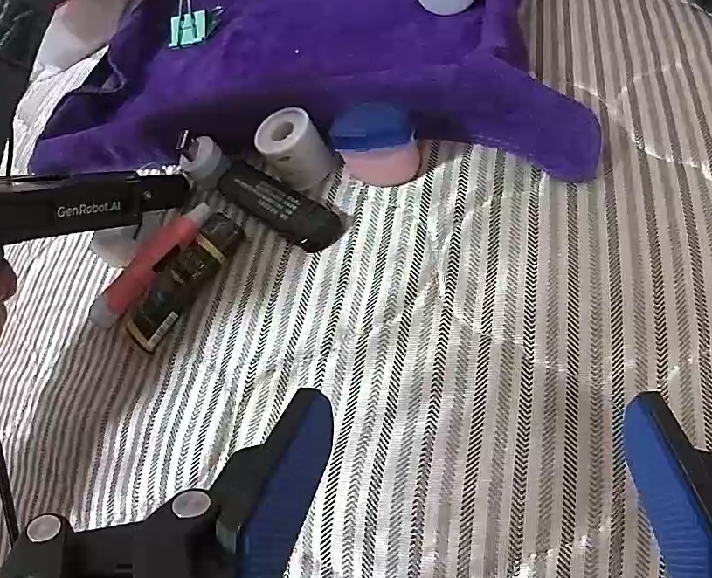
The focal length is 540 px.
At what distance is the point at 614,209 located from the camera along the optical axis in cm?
19.6

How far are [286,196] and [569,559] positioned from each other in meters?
0.193

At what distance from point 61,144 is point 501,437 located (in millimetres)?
339

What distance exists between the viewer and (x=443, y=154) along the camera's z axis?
9.50 inches

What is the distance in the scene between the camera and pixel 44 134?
351 millimetres

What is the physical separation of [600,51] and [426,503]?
238mm

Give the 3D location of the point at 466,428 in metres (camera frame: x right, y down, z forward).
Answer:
(0.036, 0.048, 0.178)

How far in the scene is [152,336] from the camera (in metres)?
0.247

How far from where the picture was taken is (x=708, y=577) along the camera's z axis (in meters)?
0.056

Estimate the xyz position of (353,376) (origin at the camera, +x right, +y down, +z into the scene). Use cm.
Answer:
(-0.2, 3.3, 20.5)

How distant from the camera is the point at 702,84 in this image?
210 millimetres

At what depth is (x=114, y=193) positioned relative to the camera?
21.1 cm

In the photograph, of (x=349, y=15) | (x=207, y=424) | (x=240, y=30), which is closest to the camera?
(x=207, y=424)

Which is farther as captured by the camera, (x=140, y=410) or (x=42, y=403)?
(x=42, y=403)

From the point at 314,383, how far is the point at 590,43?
0.225 meters

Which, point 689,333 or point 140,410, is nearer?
point 689,333

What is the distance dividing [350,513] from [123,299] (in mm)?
165

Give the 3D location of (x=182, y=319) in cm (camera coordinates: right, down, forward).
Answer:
(-8.6, 1.5, 25.3)

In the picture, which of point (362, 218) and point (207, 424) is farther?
point (362, 218)

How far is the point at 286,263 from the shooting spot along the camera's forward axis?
246 mm

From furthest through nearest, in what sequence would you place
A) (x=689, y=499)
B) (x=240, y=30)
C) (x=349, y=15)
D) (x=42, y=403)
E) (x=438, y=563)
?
(x=240, y=30) > (x=349, y=15) > (x=42, y=403) > (x=438, y=563) > (x=689, y=499)

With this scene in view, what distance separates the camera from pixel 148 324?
24.9 centimetres

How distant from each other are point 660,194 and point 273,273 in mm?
173
